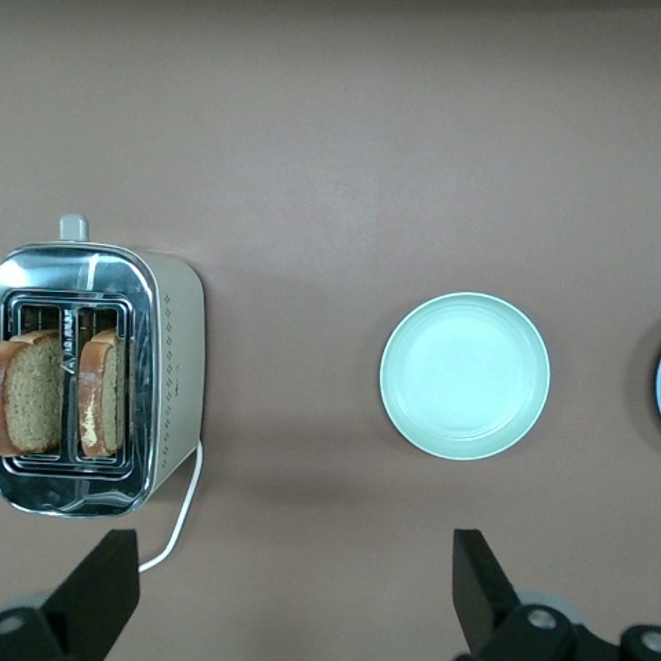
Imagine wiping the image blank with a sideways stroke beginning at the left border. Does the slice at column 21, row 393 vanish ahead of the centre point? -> yes
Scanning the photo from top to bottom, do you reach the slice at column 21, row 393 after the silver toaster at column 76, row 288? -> yes
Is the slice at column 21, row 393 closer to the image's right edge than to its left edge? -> no
